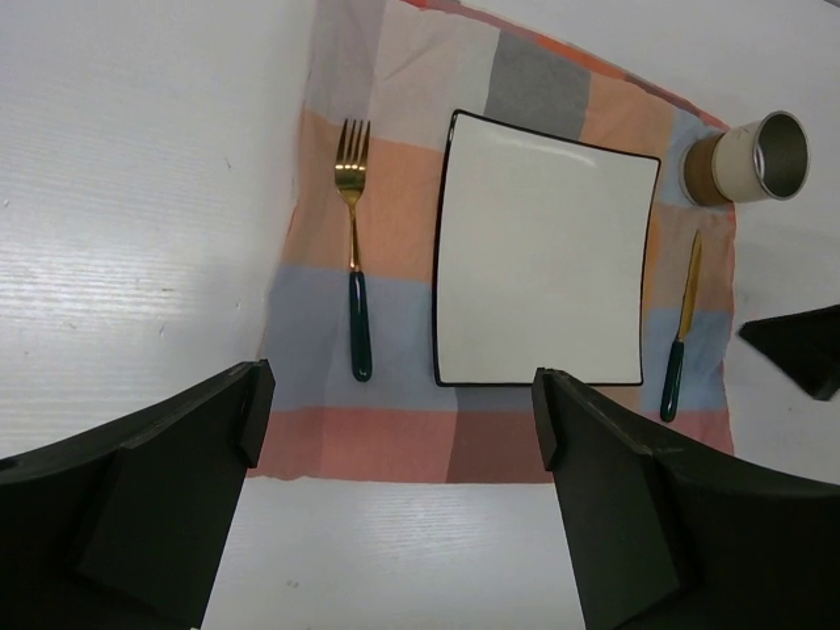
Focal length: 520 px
the brown cup real width: 69 millimetres
the brown cup depth value: 442 millimetres
